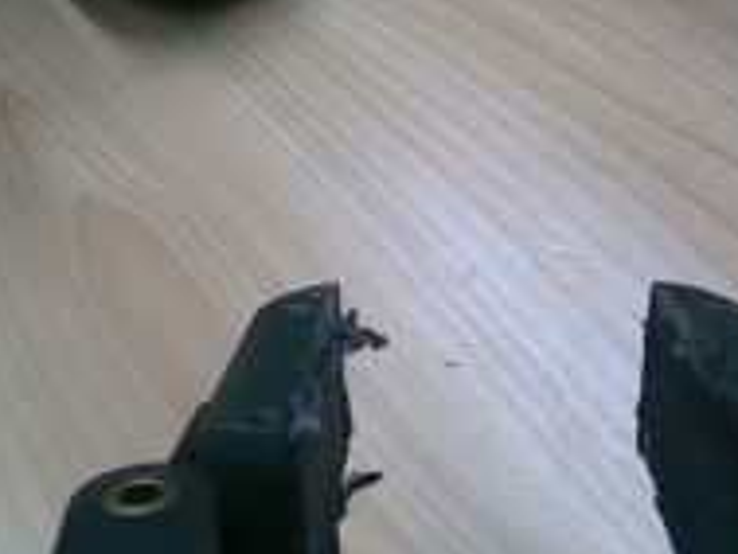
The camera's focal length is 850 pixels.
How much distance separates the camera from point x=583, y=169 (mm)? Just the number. 205
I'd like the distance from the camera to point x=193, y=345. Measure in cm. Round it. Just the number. 21
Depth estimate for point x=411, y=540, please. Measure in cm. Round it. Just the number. 17
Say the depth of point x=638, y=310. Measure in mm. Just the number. 183
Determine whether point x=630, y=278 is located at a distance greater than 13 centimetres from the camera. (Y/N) Y.
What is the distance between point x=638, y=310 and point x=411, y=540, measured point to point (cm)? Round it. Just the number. 7
